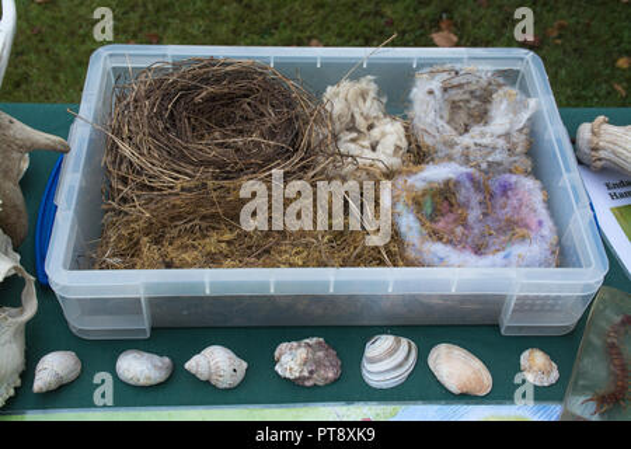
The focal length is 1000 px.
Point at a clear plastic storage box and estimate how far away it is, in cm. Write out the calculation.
Position in the image: (324, 285)
Edges: (55, 226), (593, 222)
Apparent span = sqrt((593 - 55)^2 + (226 - 222)^2) = 538 px
True span ≈ 43.8 cm
Depth = focal length * true span / apparent span = 1000 * 43.8 / 538 = 81.4 cm
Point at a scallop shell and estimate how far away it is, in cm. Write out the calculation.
Position in the image: (459, 371)
Edges: (429, 352), (490, 390)
Apparent span = sqrt((490 - 429)^2 + (390 - 352)^2) = 72 px
True span ≈ 5.7 cm
Depth = focal length * true span / apparent span = 1000 * 5.7 / 72 = 79.2 cm
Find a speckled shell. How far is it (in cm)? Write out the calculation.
Position in the image: (218, 366)
Edges: (188, 361), (244, 372)
Apparent span = sqrt((244 - 188)^2 + (372 - 361)^2) = 57 px
True span ≈ 4.5 cm
Depth = focal length * true span / apparent span = 1000 * 4.5 / 57 = 78.9 cm
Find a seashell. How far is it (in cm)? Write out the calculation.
Position in the image: (307, 362)
Edges: (274, 357), (341, 368)
Apparent span = sqrt((341 - 274)^2 + (368 - 357)^2) = 68 px
True span ≈ 5.4 cm
Depth = focal length * true span / apparent span = 1000 * 5.4 / 68 = 79.4 cm
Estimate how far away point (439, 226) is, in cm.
84.1
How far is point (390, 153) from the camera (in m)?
0.898
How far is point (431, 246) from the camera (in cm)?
82.2
